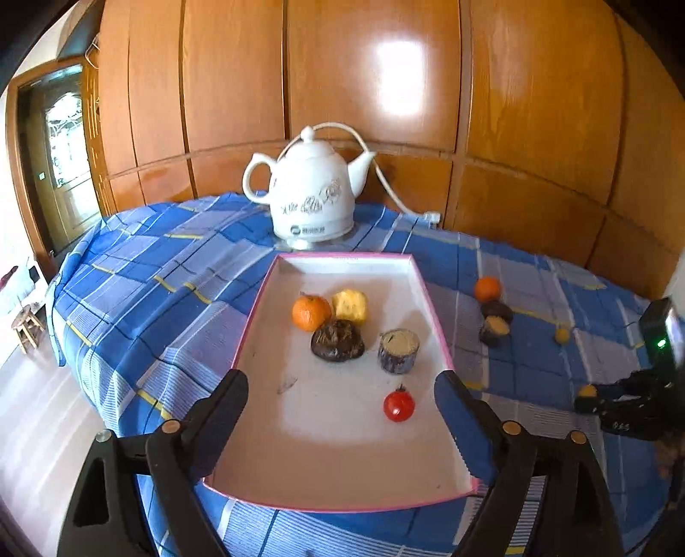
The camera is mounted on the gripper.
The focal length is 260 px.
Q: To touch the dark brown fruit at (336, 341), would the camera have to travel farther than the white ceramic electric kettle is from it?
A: no
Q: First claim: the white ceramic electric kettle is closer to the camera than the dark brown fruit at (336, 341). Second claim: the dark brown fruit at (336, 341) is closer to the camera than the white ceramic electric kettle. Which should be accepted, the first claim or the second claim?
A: the second claim
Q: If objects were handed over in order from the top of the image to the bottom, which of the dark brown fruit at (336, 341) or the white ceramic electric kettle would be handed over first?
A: the white ceramic electric kettle
